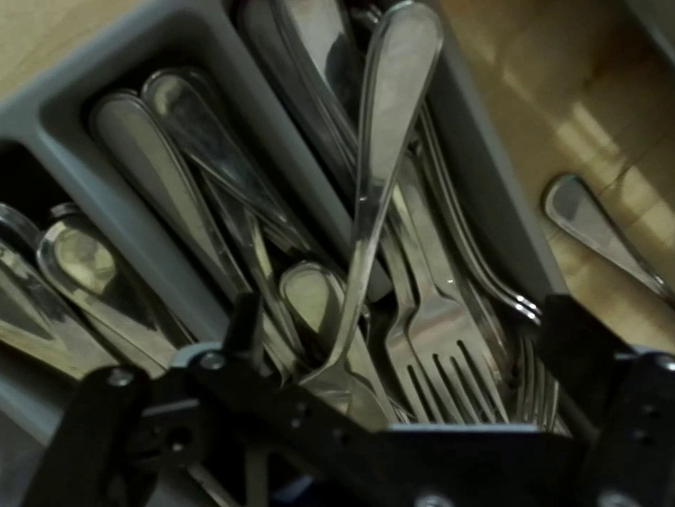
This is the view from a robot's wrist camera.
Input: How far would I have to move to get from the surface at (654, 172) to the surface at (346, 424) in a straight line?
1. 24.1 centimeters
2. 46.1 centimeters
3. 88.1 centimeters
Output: 1.
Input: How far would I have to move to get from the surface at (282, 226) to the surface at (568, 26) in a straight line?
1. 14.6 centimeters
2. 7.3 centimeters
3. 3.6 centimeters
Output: 1.
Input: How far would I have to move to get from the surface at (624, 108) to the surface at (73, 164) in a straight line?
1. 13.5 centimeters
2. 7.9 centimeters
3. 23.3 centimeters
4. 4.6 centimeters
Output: 3.
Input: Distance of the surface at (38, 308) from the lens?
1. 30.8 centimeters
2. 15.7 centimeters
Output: 2.
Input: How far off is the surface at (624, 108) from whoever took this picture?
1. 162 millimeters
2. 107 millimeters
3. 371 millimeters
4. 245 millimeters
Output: 4.
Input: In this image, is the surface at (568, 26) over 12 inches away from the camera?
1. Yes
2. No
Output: 2.
